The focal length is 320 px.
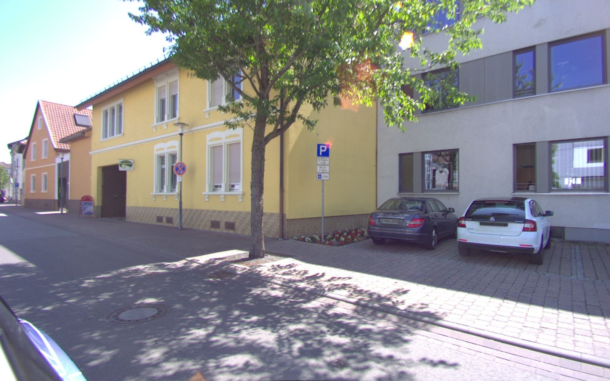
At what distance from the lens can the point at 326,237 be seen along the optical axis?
10529 millimetres

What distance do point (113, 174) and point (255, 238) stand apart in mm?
15974

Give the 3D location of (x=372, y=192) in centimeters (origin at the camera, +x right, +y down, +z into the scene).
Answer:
(325, 12, 1430)

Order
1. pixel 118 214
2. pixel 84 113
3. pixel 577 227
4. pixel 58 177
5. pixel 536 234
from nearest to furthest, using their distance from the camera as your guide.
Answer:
pixel 536 234
pixel 577 227
pixel 118 214
pixel 58 177
pixel 84 113

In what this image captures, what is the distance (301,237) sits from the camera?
33.5 ft

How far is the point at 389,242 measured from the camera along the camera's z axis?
31.4 ft

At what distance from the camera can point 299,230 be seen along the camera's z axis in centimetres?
1068

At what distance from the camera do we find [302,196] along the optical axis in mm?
10722

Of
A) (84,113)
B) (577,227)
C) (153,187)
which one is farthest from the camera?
(84,113)

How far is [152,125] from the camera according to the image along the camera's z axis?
15.9 m

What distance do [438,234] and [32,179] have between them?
38.4m

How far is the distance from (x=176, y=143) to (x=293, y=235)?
7.68 metres

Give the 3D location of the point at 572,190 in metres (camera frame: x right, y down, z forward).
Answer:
(8.68, 0.04, 10.13)

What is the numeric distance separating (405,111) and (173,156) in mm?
11937

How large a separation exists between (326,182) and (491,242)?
19.4 feet

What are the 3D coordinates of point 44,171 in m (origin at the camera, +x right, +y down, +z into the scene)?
(-23.54, -1.57, 29.24)

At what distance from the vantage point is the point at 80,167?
22.6 m

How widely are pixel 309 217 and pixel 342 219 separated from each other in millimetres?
2062

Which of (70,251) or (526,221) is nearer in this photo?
(526,221)

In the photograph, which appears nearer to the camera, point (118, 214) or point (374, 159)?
point (374, 159)

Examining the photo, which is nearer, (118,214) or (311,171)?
(311,171)

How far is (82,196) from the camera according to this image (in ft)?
72.6

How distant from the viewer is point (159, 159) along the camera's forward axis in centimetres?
1591
